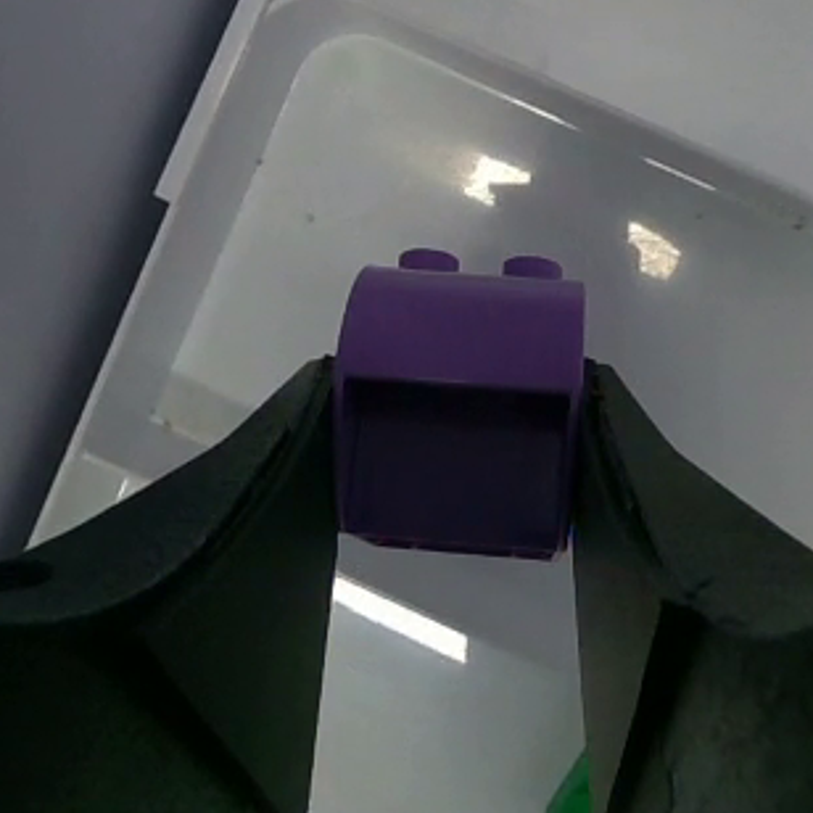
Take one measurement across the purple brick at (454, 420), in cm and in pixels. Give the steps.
Real size ≈ 3.6 cm
Edge pixels: (444, 549), (467, 275)
Apparent size = √((467 - 444)² + (549 - 275)²) = 275 px
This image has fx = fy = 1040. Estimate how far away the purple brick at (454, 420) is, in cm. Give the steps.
Distance from the camera = focal length · real size / apparent size = 1040 · 3.6 / 275 = 13.6 cm
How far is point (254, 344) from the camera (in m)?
0.23
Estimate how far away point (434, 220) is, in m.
0.23
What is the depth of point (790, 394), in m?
0.22
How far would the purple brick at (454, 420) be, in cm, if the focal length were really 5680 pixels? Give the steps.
Distance from the camera = focal length · real size / apparent size = 5680 · 3.6 / 275 = 74.4 cm
